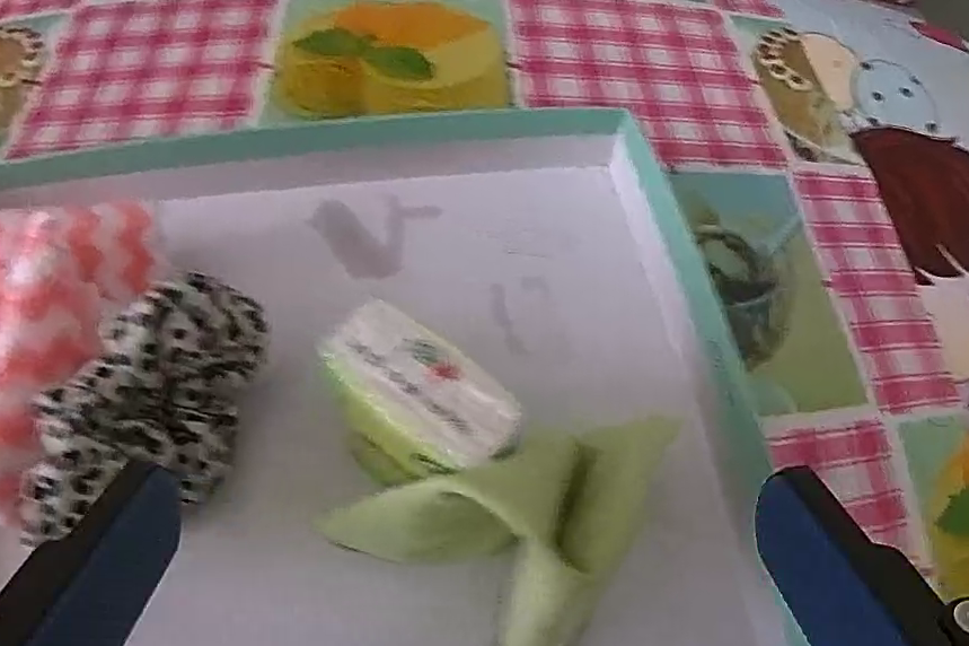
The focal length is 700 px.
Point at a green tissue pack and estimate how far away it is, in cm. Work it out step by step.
Position in the image: (423, 389)
Edge pixels: (337, 330), (472, 465)
Apparent span = √((472 - 337)² + (465 - 330)²) = 191 px
Physical span ≈ 4.4 cm
Depth = focal length × physical span / apparent span = 700 × 4.4 / 191 = 16.1 cm
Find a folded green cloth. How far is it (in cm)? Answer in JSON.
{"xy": [542, 518], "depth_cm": 14.0}
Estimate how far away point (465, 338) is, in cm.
23.3
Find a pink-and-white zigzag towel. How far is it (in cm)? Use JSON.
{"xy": [34, 304], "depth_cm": 17.5}
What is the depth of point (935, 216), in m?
0.281
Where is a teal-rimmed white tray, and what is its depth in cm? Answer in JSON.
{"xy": [338, 146], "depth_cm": 25.8}
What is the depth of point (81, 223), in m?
0.195
